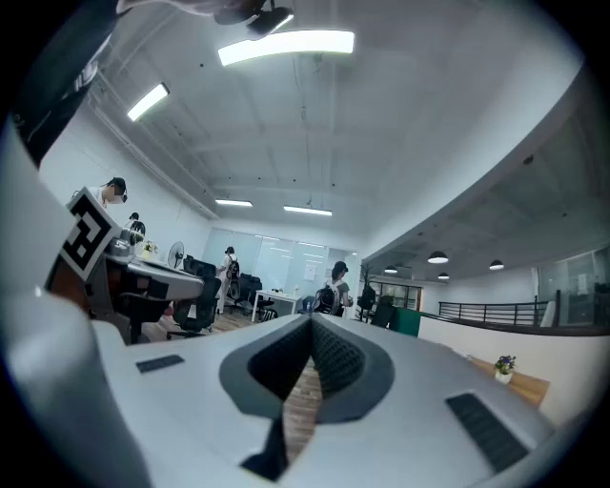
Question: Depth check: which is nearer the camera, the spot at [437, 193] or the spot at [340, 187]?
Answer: spot at [437, 193]

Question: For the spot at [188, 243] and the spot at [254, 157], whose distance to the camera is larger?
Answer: spot at [188, 243]

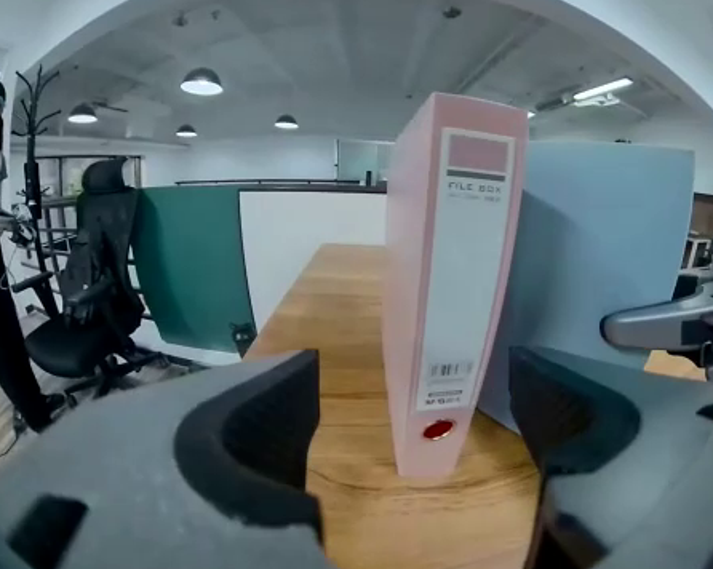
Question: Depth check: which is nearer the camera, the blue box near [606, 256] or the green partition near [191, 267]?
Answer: blue box

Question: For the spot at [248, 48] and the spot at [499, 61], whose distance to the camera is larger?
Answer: spot at [248, 48]

